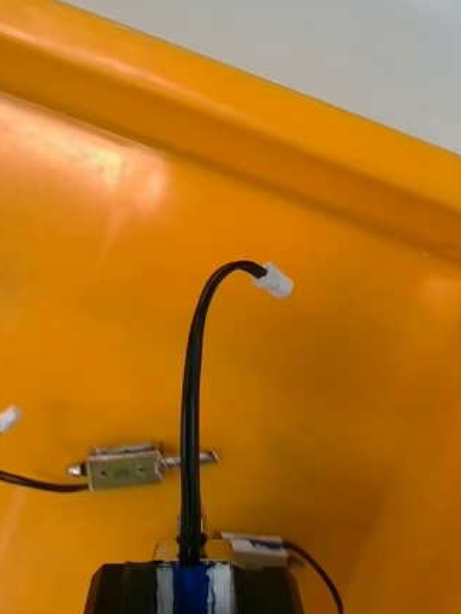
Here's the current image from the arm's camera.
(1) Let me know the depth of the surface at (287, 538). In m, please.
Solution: about 0.247 m
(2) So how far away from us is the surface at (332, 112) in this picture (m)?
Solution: about 0.167 m
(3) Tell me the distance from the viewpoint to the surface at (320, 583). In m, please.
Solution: about 0.249 m
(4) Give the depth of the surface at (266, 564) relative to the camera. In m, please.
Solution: about 0.230 m
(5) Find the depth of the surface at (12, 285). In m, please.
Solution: about 0.229 m
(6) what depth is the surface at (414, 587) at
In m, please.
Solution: about 0.211 m
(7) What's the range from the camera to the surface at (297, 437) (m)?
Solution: about 0.244 m
